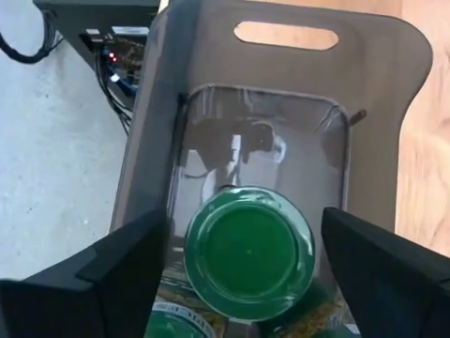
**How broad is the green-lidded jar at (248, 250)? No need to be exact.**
Around 0.04 m

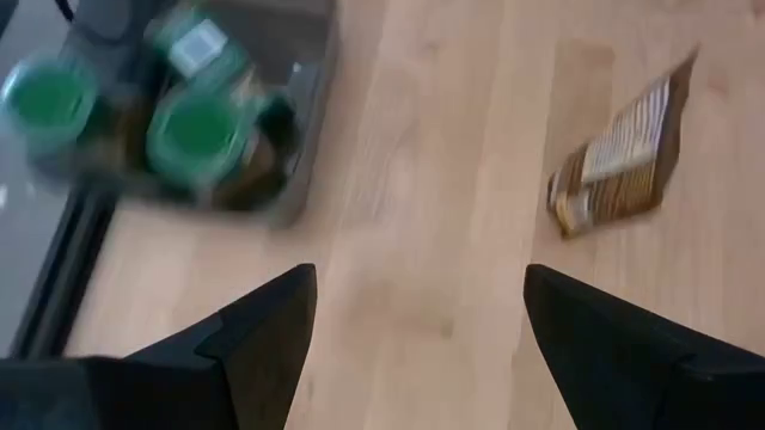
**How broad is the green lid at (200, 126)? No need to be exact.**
Around 0.04 m

